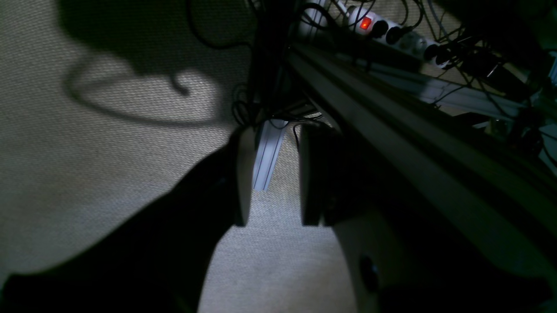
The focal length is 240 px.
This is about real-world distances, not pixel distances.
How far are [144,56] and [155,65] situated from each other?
0.021 metres

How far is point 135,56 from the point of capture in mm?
423

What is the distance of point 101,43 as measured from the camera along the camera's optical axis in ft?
1.337

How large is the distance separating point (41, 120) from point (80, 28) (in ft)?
0.689

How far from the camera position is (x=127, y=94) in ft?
1.494

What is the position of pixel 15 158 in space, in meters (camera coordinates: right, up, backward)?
(-0.572, 0.000, -0.493)

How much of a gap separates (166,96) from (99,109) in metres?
0.135

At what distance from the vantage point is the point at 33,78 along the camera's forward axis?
422 millimetres

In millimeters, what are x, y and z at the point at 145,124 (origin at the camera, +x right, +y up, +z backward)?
(-284, 71, -489)

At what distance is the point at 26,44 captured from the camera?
0.395 m

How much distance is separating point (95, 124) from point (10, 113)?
15.1 centimetres

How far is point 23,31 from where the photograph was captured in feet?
1.259

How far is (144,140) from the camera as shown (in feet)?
1.661

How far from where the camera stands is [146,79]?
44.5cm

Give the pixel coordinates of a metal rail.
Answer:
(391, 130)
